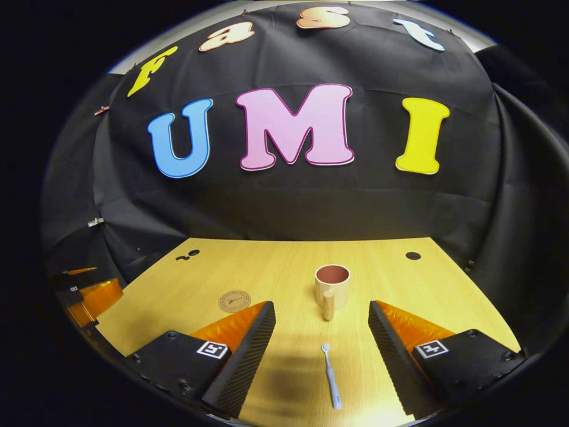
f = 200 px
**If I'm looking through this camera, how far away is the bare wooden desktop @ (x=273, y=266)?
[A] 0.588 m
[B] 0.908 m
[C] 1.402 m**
A

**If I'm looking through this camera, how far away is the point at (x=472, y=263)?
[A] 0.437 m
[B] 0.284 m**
A

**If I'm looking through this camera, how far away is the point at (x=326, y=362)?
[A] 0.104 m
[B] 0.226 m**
B

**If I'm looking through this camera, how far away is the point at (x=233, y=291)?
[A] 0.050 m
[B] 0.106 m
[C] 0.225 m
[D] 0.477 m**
D

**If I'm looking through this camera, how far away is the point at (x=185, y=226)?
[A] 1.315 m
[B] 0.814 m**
B

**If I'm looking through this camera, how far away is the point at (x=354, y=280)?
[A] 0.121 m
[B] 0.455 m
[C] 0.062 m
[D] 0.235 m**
B

